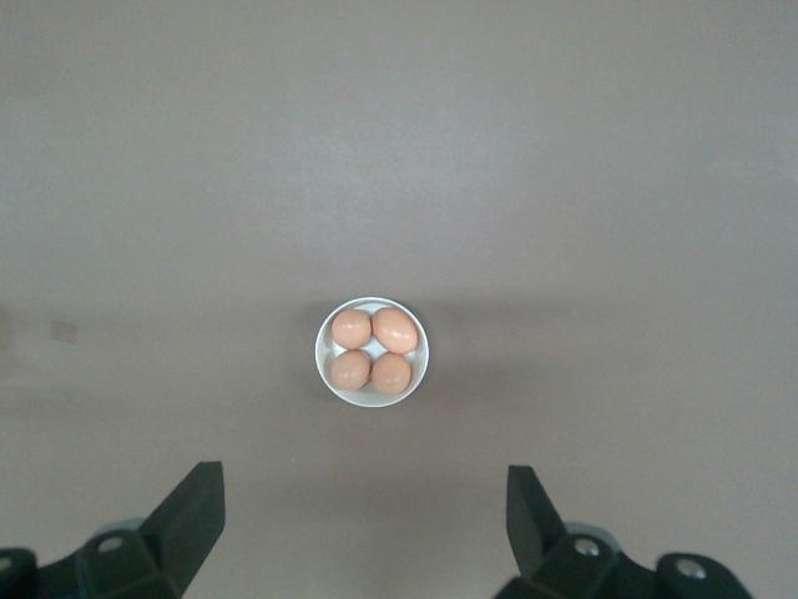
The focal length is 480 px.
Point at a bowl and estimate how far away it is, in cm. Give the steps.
Pixel: (367, 396)
Edge pixels: (316, 352), (428, 352)
Span in the image = 428 − 316 = 112 px
Real span ≈ 12.1 cm
Depth = focal length × real span / span in the image = 480 × 12.1 / 112 = 51.9 cm
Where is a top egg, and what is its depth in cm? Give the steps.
Pixel: (350, 325)
Edge pixels: (332, 329), (370, 329)
Span in the image = 370 − 332 = 38 px
Real span ≈ 4.0 cm
Depth = focal length × real span / span in the image = 480 × 4.0 / 38 = 50.5 cm
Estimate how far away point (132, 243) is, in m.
0.538
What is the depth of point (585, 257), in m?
0.540
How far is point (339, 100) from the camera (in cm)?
51.5
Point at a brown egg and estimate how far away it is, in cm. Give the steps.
Pixel: (394, 330)
Edge pixels: (394, 308), (394, 352)
Span in the image = 352 − 308 = 44 px
Real span ≈ 4.6 cm
Depth = focal length × real span / span in the image = 480 × 4.6 / 44 = 50.2 cm
